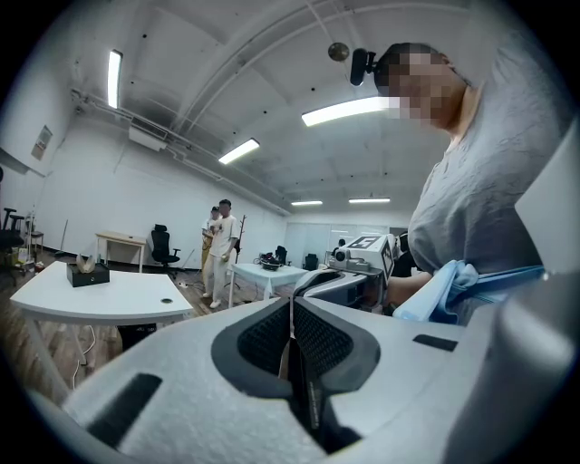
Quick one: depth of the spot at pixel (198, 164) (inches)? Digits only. 114.2
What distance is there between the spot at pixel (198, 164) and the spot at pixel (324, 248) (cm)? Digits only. 513.2
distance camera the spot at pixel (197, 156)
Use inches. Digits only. 112.2
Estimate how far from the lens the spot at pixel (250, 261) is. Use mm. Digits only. 5166
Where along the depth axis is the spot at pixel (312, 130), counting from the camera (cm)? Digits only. 260.4
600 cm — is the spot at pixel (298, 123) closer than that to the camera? yes
